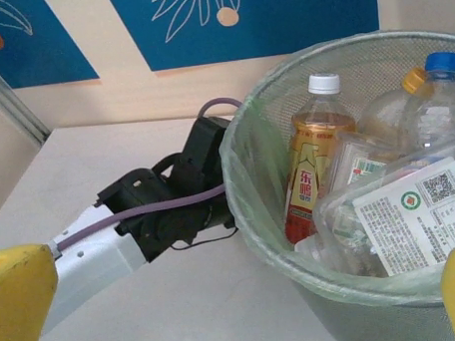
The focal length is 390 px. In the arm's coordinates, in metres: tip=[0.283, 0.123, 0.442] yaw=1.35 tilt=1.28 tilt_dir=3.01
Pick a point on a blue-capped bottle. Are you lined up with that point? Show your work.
Blue-capped bottle: at (438, 115)
Going straight down, the gripper lands: below the picture
Offset right in the picture ~ 0.118 m
Offset up in the picture ~ 0.204 m
Picture right, in the arm's axes = (cos(yaw), sin(yaw)) = (cos(1.35), sin(1.35)) = (0.219, 0.976)
Picture up, in the arm's axes = (-sin(yaw), cos(yaw)) = (-0.976, 0.219)
Move = offset right * picture right + offset up * picture up = 0.118 * (0.219, 0.976) + 0.204 * (-0.976, 0.219) = (-0.173, 0.160) m
Target = tip + move = (0.283, 0.123) + (-0.173, 0.160) = (0.110, 0.283) m
Length of the move = sqrt((-0.173)**2 + 0.160**2) = 0.236 m
Lined up (within 0.02 m)? 0.236 >= 0.02, so no
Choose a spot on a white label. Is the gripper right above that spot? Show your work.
White label: at (440, 209)
Going straight down, the gripper lands: below the picture
Offset right in the picture ~ 0.087 m
Offset up in the picture ~ 0.106 m
Picture right, in the arm's axes = (cos(yaw), sin(yaw)) = (cos(1.35), sin(1.35)) = (0.219, 0.976)
Picture up, in the arm's axes = (-sin(yaw), cos(yaw)) = (-0.976, 0.219)
Move = offset right * picture right + offset up * picture up = 0.087 * (0.219, 0.976) + 0.106 * (-0.976, 0.219) = (-0.084, 0.108) m
Target = tip + move = (0.283, 0.123) + (-0.084, 0.108) = (0.199, 0.231) m
Length of the move = sqrt((-0.084)**2 + 0.108**2) = 0.137 m
Lined up (within 0.02 m)? 0.137 >= 0.02, so no
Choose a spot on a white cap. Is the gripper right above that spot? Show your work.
White cap: at (320, 83)
Going straight down, the gripper lands: below the picture
Offset right in the picture ~ 0.026 m
Offset up in the picture ~ 0.261 m
Picture right, in the arm's axes = (cos(yaw), sin(yaw)) = (cos(1.35), sin(1.35)) = (0.219, 0.976)
Picture up, in the arm's axes = (-sin(yaw), cos(yaw)) = (-0.976, 0.219)
Move = offset right * picture right + offset up * picture up = 0.026 * (0.219, 0.976) + 0.261 * (-0.976, 0.219) = (-0.249, 0.083) m
Target = tip + move = (0.283, 0.123) + (-0.249, 0.083) = (0.034, 0.206) m
Length of the move = sqrt((-0.249)**2 + 0.083**2) = 0.262 m
Lined up (within 0.02 m)? 0.262 >= 0.02, so no
